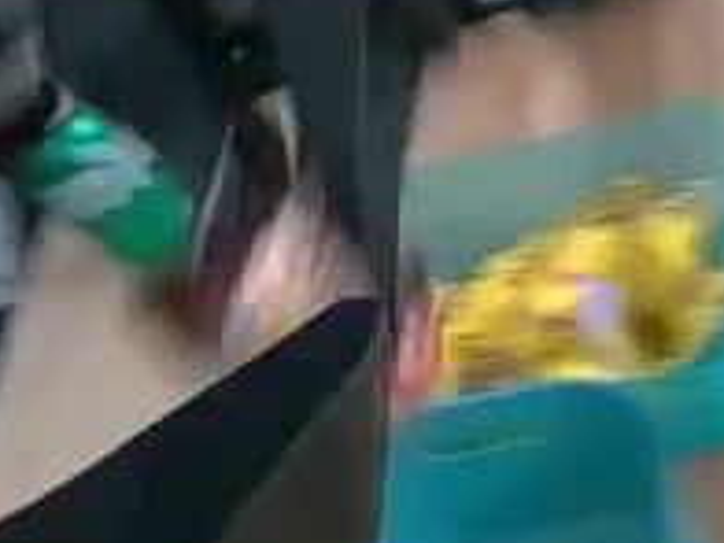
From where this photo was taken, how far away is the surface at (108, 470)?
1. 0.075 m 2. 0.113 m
1
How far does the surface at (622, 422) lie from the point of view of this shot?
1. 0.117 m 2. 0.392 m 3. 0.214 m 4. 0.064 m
2
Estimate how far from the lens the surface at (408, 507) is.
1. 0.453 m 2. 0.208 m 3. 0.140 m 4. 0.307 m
1
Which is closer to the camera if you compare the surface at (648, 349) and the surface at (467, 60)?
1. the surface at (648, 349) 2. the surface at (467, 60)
1
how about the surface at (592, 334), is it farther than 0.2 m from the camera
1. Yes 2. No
1
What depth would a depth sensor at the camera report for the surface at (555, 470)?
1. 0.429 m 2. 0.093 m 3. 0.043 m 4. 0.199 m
1
